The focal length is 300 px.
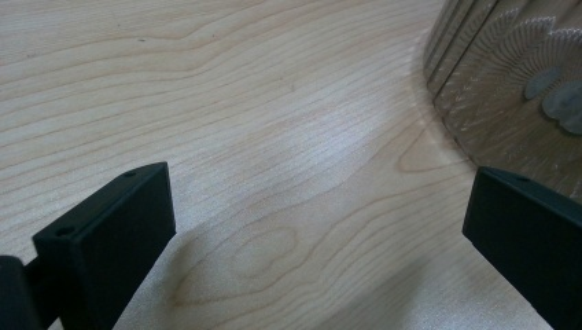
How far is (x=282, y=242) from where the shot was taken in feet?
0.346

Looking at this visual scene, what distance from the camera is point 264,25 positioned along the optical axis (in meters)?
0.169

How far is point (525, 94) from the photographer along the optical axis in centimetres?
10.4

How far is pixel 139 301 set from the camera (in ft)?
0.300

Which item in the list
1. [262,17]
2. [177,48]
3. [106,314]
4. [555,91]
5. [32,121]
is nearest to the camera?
[106,314]

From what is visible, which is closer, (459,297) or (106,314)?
(106,314)

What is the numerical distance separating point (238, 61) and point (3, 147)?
0.102m

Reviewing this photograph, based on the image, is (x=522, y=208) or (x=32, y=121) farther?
(x=32, y=121)

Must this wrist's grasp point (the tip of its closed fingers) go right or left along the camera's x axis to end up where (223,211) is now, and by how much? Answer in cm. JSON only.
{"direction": "left", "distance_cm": 3.5}

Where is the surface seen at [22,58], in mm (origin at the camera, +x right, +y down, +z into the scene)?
(-124, -49, 137)

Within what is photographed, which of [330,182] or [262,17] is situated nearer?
[330,182]

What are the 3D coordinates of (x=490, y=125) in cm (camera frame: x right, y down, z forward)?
(8.1, -1.6, 11.9)

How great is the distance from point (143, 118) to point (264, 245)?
0.075m

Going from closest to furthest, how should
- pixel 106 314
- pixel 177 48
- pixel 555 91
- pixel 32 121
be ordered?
1. pixel 106 314
2. pixel 555 91
3. pixel 32 121
4. pixel 177 48

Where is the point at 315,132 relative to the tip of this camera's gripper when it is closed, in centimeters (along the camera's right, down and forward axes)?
(0.1, -2.2, 1.9)

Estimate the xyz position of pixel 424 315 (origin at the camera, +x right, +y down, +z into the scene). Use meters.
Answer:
(0.044, 0.050, 0.098)

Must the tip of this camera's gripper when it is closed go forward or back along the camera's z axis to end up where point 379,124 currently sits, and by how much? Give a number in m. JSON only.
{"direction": "forward", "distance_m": 0.025}

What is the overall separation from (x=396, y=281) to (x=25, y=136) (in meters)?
0.150

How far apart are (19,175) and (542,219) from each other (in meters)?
0.161

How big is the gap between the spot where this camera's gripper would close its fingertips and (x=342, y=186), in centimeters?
1.3

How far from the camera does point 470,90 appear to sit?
0.124 m

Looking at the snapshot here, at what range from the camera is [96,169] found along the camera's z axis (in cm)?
11.2

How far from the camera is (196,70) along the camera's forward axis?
0.144m

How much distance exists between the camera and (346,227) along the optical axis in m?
0.111

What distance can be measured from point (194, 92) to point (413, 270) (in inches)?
4.61

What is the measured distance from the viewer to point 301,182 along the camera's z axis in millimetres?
119

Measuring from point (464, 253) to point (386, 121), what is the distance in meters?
0.064
